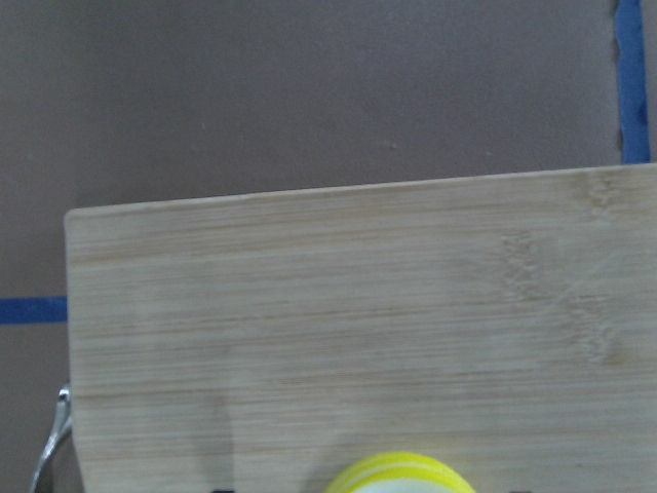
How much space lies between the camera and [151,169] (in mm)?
185

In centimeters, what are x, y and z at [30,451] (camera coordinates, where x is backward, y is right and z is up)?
(-18.2, -11.6, -8.0)

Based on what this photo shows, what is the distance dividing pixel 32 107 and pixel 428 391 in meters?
0.19

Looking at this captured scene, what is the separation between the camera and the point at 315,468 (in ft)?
0.53

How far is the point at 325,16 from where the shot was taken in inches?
7.21

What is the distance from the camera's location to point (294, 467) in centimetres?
16.3

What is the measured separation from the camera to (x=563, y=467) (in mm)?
159

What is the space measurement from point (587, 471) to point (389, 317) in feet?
0.27

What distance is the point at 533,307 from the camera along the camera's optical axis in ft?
0.53

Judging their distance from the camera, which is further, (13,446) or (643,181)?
(13,446)

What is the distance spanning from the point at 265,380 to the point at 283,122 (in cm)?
9.6

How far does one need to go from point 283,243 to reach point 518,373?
0.09m

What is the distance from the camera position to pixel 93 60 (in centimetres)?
18.8

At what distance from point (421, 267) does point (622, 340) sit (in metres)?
0.07

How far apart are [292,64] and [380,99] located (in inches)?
1.45

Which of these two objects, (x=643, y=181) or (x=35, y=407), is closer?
(x=643, y=181)

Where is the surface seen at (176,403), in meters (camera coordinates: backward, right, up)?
(-0.166, -0.054, -0.055)

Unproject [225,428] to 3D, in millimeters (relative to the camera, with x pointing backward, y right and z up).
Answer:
(-165, -36, -64)

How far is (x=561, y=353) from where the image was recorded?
16.0 centimetres

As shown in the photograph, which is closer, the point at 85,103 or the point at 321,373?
the point at 321,373

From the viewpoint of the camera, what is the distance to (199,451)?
165 mm
